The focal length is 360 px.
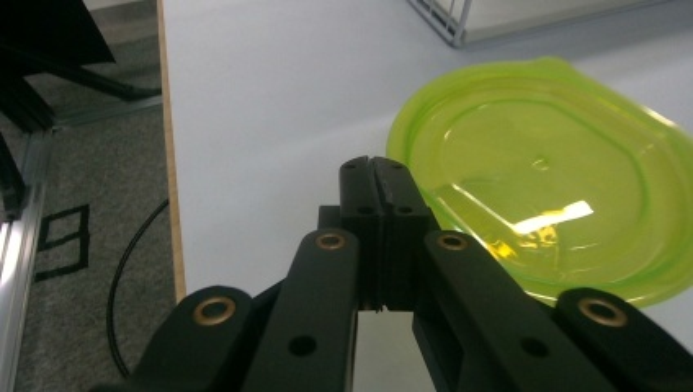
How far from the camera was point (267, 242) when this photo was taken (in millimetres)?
173

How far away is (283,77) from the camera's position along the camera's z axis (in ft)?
0.801

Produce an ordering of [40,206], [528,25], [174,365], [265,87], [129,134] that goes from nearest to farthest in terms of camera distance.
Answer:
1. [174,365]
2. [265,87]
3. [528,25]
4. [40,206]
5. [129,134]

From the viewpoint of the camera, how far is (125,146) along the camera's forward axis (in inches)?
42.50

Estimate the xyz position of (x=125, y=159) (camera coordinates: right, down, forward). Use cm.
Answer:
(-66.1, -11.1, 105.2)

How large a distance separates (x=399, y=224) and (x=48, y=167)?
51.39 inches

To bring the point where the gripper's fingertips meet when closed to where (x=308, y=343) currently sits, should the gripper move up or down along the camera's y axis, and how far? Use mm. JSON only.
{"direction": "down", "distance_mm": 20}

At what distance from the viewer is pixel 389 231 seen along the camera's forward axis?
0.277ft

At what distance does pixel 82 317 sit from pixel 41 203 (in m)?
0.381

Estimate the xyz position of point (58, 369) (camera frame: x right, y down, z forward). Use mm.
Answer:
(-601, 362, 734)

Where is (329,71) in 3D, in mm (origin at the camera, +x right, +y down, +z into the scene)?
(-12, -88, 248)

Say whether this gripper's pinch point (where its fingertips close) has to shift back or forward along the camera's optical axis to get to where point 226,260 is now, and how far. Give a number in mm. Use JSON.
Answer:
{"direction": "forward", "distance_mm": 57}

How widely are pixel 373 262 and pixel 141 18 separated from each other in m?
1.753

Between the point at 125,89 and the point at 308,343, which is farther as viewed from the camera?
the point at 125,89

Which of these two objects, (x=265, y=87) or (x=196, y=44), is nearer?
(x=265, y=87)

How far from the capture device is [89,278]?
0.845 m

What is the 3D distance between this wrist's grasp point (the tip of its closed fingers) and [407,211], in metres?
0.025

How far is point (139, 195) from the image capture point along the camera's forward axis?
0.976 metres

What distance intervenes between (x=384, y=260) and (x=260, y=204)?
113 mm

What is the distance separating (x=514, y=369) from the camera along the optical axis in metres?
0.048

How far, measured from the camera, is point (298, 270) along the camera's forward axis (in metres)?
0.069

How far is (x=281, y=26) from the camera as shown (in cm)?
27.9

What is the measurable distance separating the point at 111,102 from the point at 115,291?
70.2cm

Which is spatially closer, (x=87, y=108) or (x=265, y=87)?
(x=265, y=87)

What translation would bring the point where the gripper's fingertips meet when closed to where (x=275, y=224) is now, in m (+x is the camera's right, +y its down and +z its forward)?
(-0.046, 0.012, 0.067)

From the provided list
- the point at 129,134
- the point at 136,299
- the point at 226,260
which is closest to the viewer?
the point at 226,260

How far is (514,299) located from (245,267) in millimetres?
131
